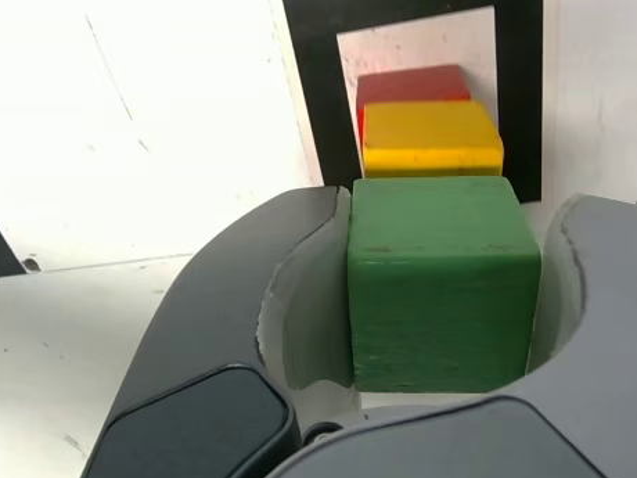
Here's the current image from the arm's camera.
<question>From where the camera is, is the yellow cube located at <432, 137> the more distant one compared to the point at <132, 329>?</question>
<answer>no</answer>
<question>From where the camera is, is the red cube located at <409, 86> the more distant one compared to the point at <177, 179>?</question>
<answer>no</answer>
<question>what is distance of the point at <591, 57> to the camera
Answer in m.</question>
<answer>0.208 metres</answer>
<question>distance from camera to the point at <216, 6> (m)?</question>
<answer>0.212 metres</answer>
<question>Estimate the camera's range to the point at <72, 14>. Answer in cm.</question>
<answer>21.9 centimetres</answer>
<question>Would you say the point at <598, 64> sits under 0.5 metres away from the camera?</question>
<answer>yes</answer>
